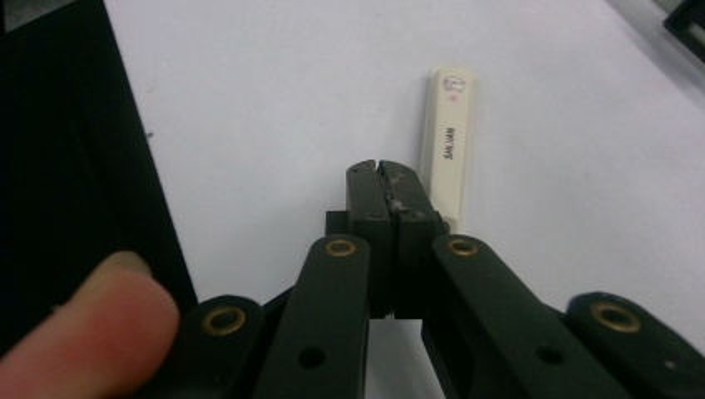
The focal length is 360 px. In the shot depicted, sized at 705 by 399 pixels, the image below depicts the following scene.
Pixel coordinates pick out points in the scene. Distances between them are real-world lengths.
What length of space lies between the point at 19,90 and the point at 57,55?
33mm

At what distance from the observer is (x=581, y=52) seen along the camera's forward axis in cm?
13.1

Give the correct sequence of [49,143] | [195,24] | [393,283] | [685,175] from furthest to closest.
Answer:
1. [49,143]
2. [195,24]
3. [685,175]
4. [393,283]

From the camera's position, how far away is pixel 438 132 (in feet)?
0.381

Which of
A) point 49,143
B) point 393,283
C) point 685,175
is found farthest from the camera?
point 49,143

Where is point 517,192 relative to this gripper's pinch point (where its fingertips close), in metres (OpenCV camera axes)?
(0.043, -0.009, 0.001)

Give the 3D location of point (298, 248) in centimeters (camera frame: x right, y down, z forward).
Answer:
(-1.6, 1.5, 10.9)

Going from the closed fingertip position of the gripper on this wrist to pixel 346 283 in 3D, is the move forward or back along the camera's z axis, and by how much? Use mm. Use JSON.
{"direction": "back", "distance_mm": 50}

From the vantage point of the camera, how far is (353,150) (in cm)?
12.0

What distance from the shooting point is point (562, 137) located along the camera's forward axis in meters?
0.119

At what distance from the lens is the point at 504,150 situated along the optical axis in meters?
0.118

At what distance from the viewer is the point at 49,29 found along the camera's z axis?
0.256m

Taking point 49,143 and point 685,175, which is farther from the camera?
point 49,143

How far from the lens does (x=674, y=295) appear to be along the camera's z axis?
0.328 ft

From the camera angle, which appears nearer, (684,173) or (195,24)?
(684,173)

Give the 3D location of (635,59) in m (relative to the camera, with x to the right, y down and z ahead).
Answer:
(0.102, -0.050, 0.129)

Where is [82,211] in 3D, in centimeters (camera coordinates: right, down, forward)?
(-15.0, 0.7, 19.9)

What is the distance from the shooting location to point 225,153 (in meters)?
0.121

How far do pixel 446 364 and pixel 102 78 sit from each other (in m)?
0.267

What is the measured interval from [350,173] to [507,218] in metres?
0.050

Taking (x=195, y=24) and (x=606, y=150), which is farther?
(x=195, y=24)

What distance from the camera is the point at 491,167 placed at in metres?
0.116

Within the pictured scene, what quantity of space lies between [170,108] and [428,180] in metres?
0.094

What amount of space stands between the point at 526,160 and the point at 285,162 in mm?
79

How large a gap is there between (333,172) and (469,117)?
4.9 cm

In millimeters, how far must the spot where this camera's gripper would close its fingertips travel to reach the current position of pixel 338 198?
15

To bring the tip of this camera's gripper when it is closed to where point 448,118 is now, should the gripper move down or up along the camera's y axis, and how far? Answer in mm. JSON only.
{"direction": "up", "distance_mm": 33}
